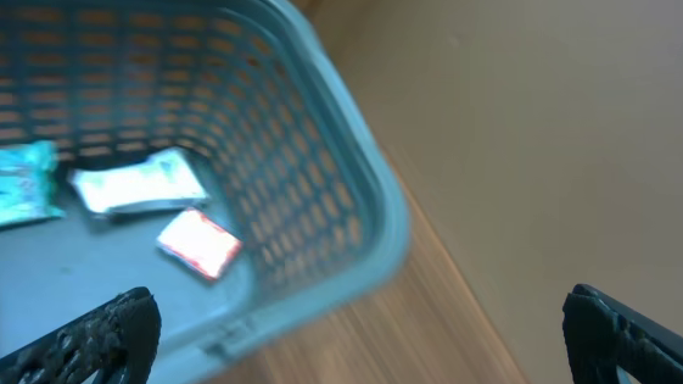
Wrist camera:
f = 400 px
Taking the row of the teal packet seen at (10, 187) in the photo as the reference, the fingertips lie below it.
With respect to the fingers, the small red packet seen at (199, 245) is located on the left.
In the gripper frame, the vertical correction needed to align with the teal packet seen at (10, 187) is 104mm down.
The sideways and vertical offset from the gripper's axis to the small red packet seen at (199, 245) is 185mm left and 200mm down.
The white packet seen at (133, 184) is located 425mm from the end effector's fingertips.
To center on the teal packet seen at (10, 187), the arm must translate left.
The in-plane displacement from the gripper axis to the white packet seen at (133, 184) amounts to 255mm left and 135mm down.
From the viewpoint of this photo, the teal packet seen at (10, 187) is 366mm away.
